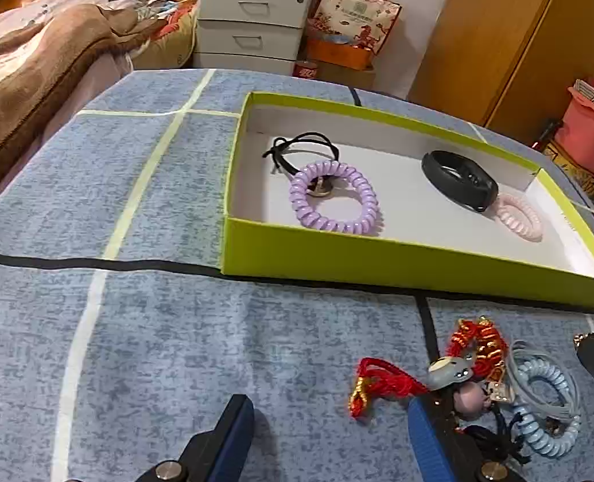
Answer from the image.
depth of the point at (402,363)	14.2 centimeters.
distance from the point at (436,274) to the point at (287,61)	127.6 centimeters.
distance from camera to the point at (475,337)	14.8 centimeters.
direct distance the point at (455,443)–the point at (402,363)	7.2 centimeters.
